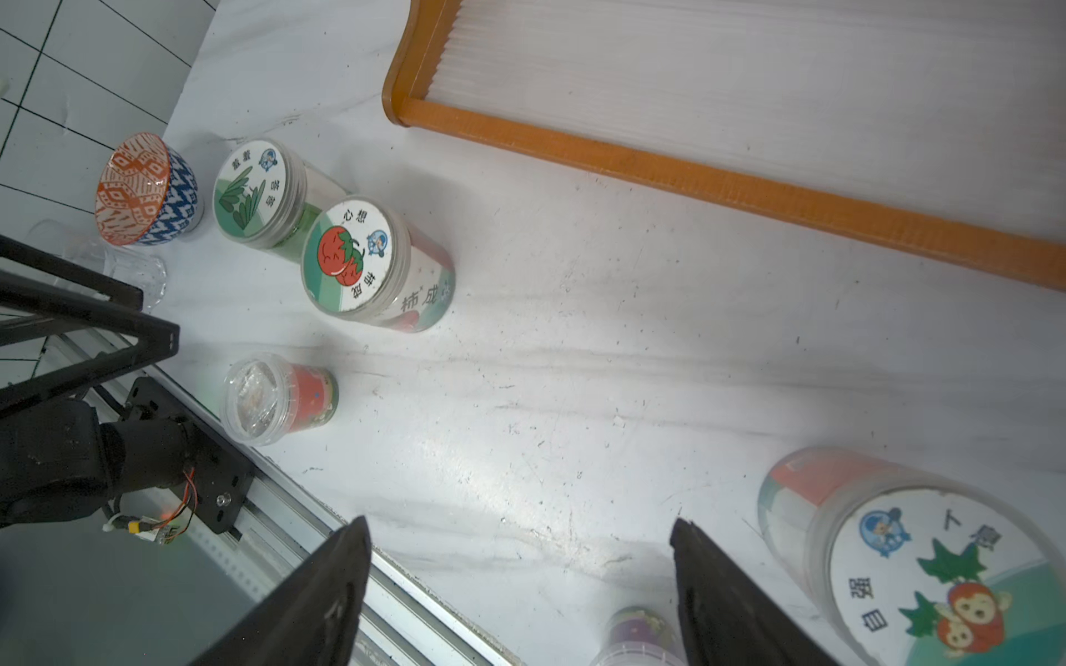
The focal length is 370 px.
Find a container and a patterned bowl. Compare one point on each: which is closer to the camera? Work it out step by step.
Container: at (379, 273), depth ≈ 25.0 cm
Patterned bowl: at (146, 190), depth ≈ 40.6 cm
Depths: 25.0 < 40.6
Closer to the camera: container
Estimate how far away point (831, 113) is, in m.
0.26
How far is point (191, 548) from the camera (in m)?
0.38
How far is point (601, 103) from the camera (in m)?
0.30
